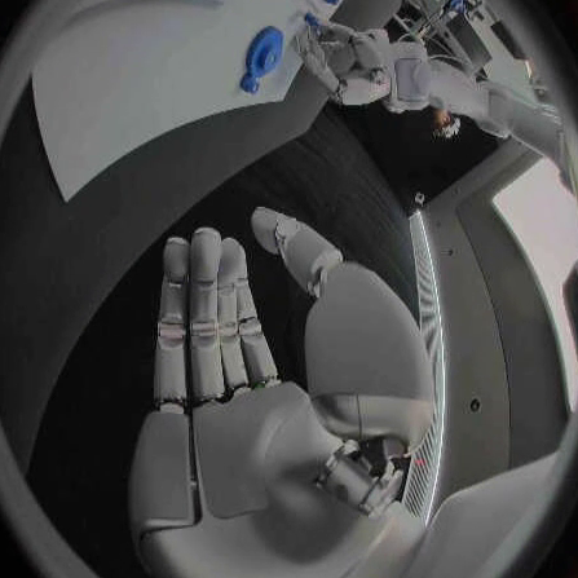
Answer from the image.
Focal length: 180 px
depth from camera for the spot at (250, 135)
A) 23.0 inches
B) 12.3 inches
B)
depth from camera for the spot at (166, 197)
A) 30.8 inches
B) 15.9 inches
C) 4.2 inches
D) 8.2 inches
D)
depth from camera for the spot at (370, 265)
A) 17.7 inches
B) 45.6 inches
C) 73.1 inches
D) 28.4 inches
B)
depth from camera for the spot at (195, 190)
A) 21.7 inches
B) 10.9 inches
B)
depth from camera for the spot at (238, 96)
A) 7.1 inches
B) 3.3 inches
A)
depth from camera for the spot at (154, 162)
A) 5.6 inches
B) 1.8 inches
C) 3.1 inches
A)
